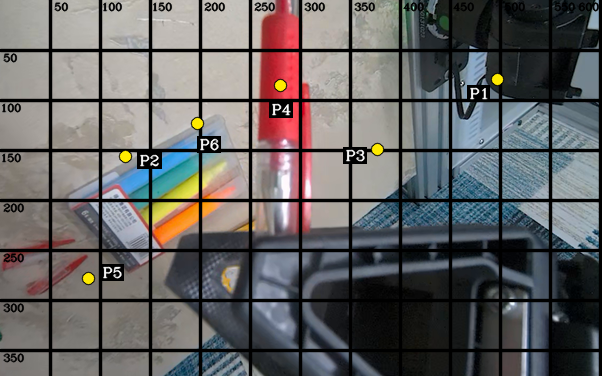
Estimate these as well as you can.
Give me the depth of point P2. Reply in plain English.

Estimated at 29.2 cm.

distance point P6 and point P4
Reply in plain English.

Approximately 24.3 cm.

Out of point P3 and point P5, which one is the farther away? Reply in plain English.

Point P3 sits farther back.

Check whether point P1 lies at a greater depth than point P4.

Yes

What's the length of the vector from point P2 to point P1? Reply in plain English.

Roughly 33.7 cm.

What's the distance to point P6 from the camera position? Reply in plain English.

I'd say 31.1 cm.

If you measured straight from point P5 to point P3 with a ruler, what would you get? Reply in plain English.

Roughly 35.6 cm.

